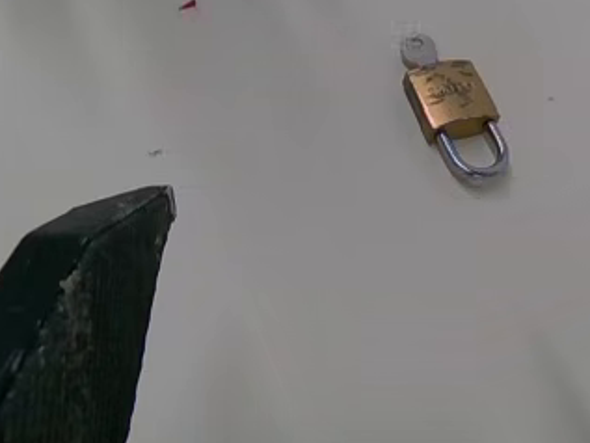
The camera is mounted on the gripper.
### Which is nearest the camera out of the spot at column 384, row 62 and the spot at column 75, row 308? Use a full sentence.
Of the spot at column 75, row 308 and the spot at column 384, row 62, the one nearer the lens is the spot at column 75, row 308.

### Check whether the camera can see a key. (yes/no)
yes

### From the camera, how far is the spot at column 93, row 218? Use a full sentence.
By my estimate, the spot at column 93, row 218 is 0.086m from the camera.

